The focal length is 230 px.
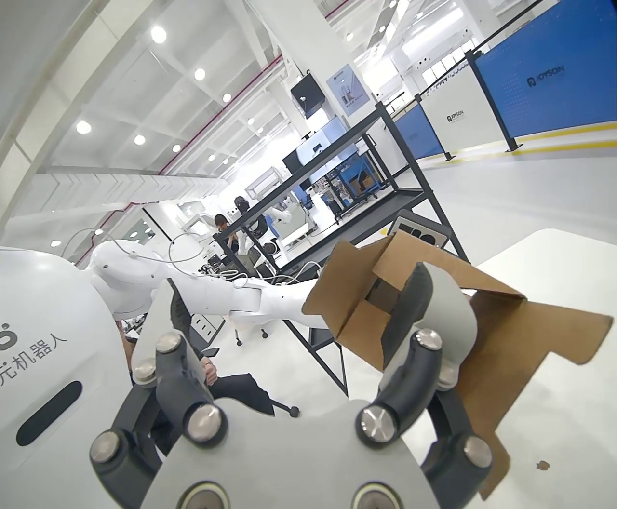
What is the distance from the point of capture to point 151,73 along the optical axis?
398.4cm

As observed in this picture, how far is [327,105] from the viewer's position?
340.0 centimetres

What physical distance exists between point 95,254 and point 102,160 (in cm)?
594.4

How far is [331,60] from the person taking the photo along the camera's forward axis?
9.958ft

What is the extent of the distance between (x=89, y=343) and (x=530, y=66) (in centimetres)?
261.4

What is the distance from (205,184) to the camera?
6049mm

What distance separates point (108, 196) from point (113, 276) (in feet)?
18.72

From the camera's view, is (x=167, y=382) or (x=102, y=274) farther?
(x=102, y=274)

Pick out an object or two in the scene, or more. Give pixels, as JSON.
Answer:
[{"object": "carton", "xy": [505, 333]}]

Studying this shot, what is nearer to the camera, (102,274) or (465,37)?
(102,274)

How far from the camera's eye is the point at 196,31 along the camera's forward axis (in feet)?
12.32

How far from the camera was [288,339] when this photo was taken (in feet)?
6.17

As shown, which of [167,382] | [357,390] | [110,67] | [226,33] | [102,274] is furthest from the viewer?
[226,33]

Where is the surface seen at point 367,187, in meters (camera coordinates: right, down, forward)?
(0.947, -0.866, 3.319)

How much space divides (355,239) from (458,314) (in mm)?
858

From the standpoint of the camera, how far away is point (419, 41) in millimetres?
4163

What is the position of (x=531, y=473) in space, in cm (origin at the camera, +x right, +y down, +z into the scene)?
(27.5, 26.6, 23.2)

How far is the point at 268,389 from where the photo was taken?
4.956ft
